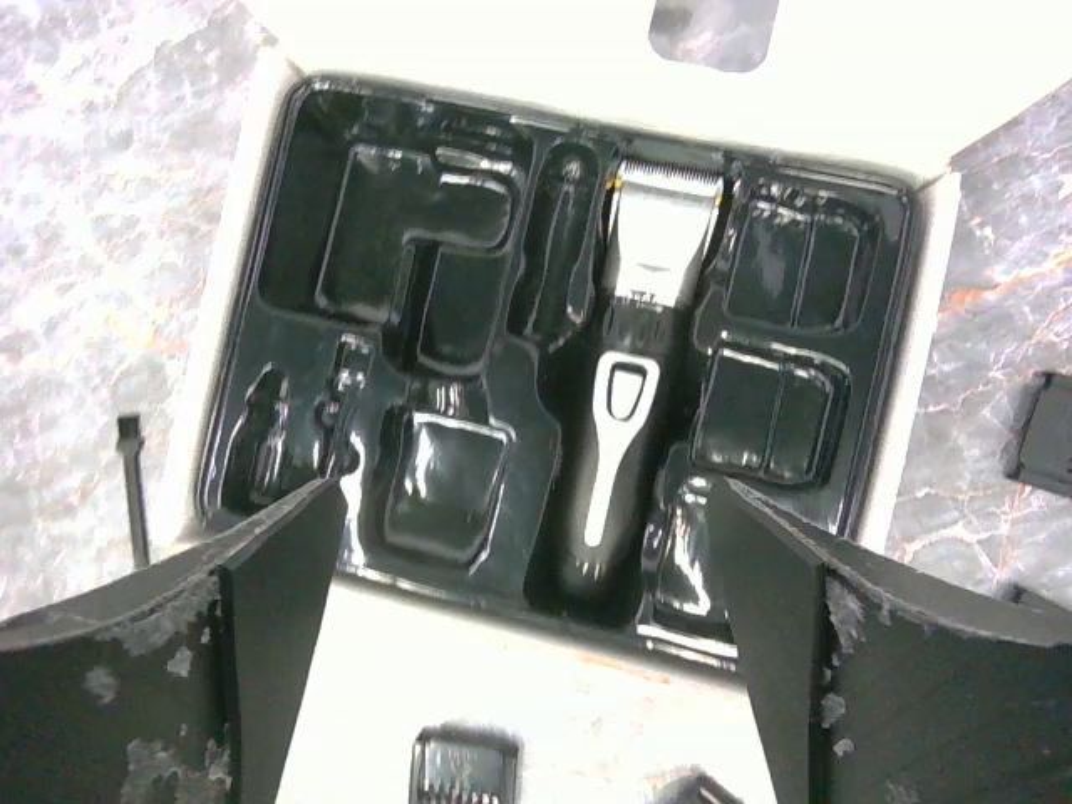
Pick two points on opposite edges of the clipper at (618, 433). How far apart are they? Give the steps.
Real size ≈ 17.4 cm
Edges: (586, 597), (671, 166)
Size in pixels = sqrt((671 - 586)^2 + (597 - 166)^2) = 439 px
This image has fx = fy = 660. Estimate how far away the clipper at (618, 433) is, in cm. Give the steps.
Depth = focal length * real size / size in pixels = 660 * 17.4 / 439 = 26.2 cm
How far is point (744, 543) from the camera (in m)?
0.126
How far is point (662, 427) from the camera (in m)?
0.255
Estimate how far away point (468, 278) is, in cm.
29.1
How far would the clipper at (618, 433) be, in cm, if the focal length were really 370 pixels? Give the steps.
Depth = focal length * real size / size in pixels = 370 * 17.4 / 439 = 14.7 cm
